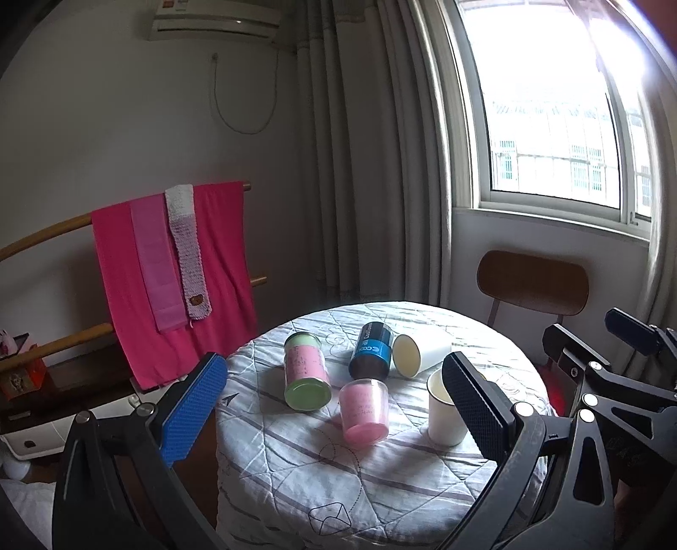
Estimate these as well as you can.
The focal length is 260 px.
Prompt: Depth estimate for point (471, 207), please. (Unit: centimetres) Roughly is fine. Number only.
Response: 93

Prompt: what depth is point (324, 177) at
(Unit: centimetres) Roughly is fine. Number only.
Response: 132

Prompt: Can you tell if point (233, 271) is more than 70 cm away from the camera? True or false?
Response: true

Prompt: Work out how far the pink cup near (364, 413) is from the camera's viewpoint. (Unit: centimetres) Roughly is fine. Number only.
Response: 27

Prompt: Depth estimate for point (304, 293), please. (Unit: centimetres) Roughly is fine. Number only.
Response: 171

